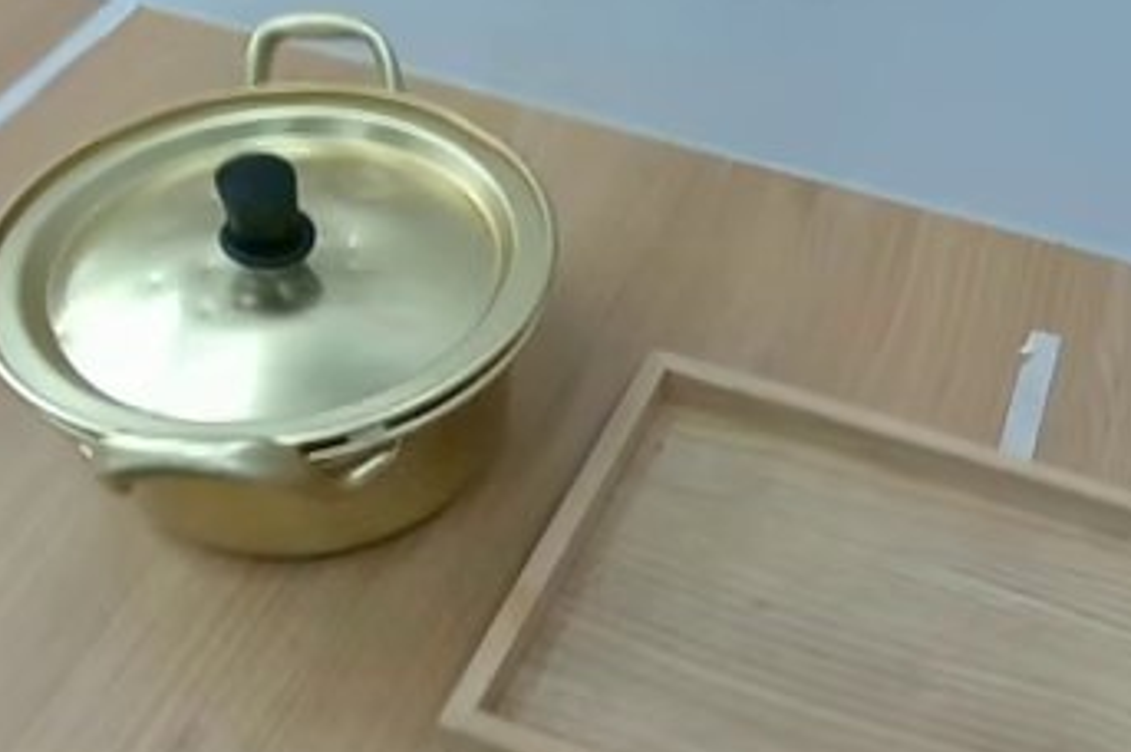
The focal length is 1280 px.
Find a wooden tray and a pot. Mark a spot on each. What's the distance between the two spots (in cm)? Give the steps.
Wooden tray: at (964, 677), depth ≈ 38.3 cm
Pot: at (265, 321), depth ≈ 36.5 cm
Gap across the image ≈ 22.8 cm
Depth gap = 38.3 - 36.5 = 1.8 cm
Total distance = √(gap across the image² + depth gap²) = √(22.8² + 1.8²) = 22.9 cm
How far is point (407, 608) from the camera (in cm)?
39.6
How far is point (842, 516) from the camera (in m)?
0.420
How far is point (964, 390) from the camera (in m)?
0.473
